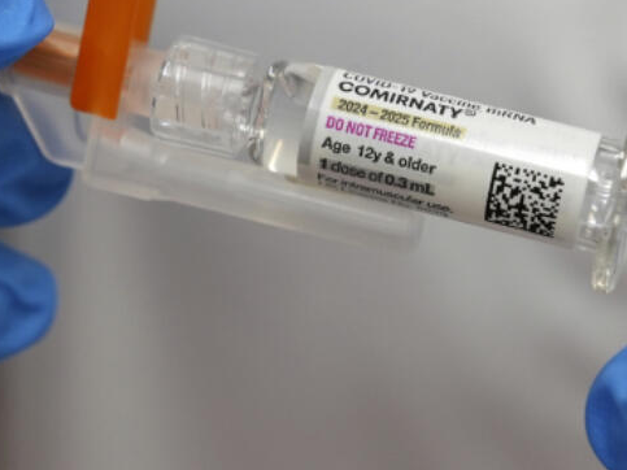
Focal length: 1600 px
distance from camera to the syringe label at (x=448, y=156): 15.1 centimeters.
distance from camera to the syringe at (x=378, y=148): 15.4 centimeters.
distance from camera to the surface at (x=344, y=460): 20.5 centimeters.
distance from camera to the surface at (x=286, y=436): 20.8 centimeters.
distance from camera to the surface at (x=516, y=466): 19.3 centimeters.
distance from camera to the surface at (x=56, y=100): 16.7 centimeters.
